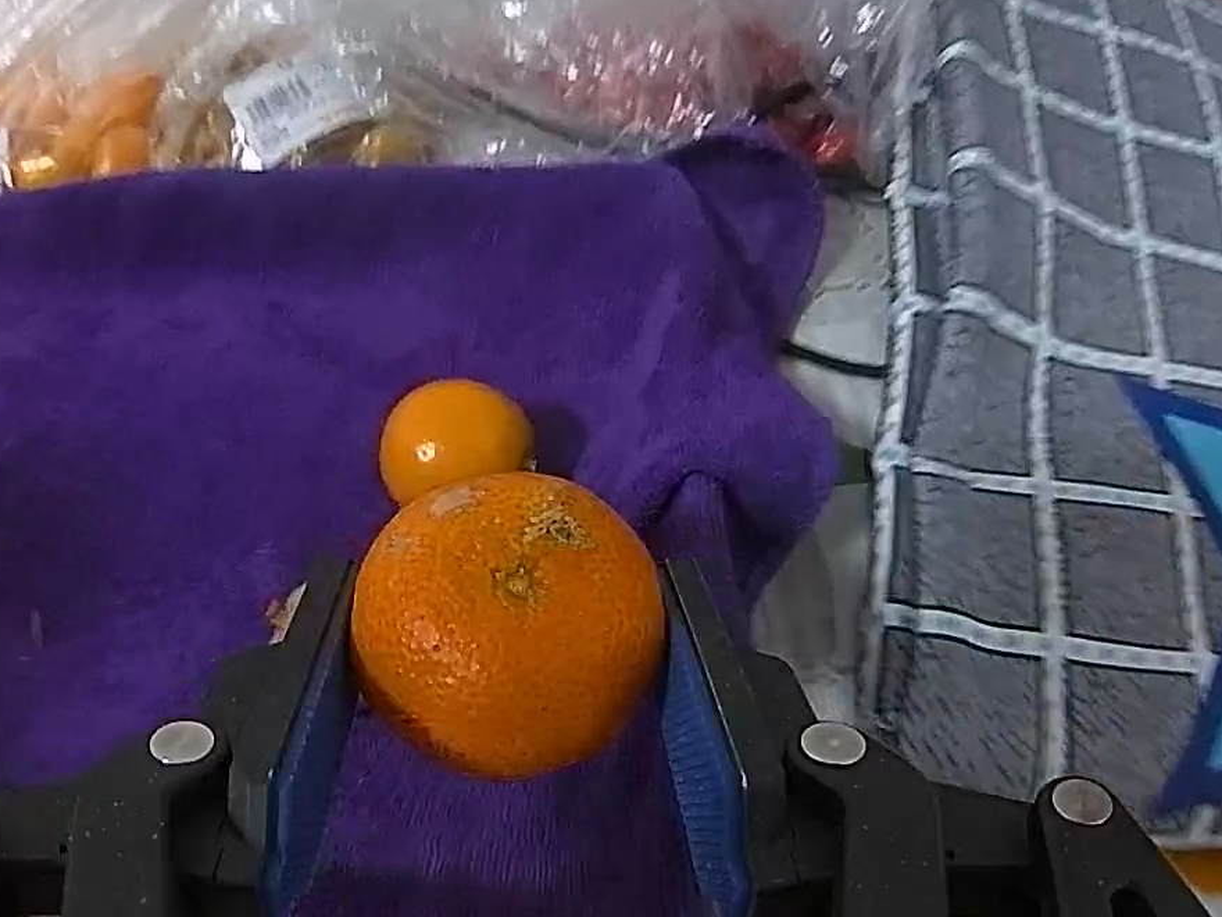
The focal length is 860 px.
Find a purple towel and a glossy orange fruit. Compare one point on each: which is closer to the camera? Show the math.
Purple towel: at (161, 373), depth: about 24.1 cm
Glossy orange fruit: at (508, 630), depth: about 9.7 cm
Comparison: 9.7 < 24.1
Closer to the camera: glossy orange fruit
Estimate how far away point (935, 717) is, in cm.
13.4
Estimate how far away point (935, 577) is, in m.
0.15
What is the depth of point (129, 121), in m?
0.31
